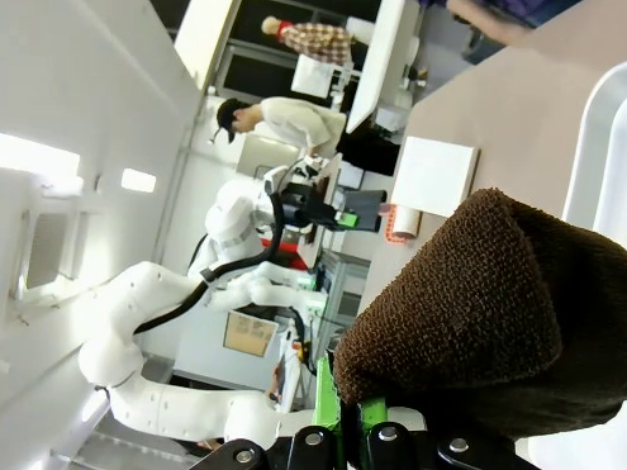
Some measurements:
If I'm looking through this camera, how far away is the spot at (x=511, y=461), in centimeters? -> 8.4 centimeters
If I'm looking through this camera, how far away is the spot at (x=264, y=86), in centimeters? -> 522.9 centimeters
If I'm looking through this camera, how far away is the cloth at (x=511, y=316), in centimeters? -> 10.2 centimeters
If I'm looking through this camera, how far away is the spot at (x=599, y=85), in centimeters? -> 33.3 centimeters
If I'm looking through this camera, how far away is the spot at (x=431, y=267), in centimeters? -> 11.0 centimeters
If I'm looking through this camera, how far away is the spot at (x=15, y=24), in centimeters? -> 171.2 centimeters
